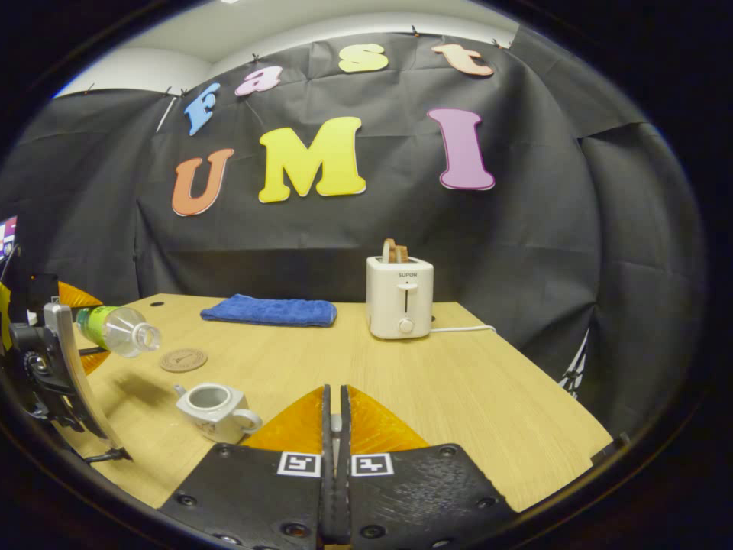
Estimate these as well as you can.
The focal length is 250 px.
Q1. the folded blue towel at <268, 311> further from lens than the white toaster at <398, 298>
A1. yes

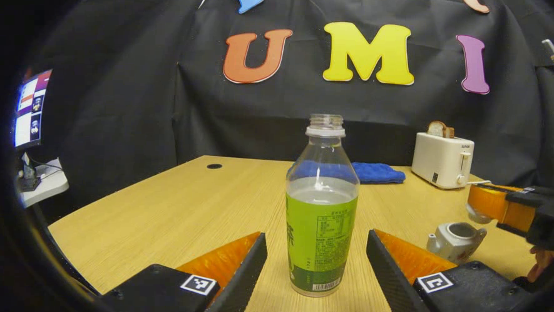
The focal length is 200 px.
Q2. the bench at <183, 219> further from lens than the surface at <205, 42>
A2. no

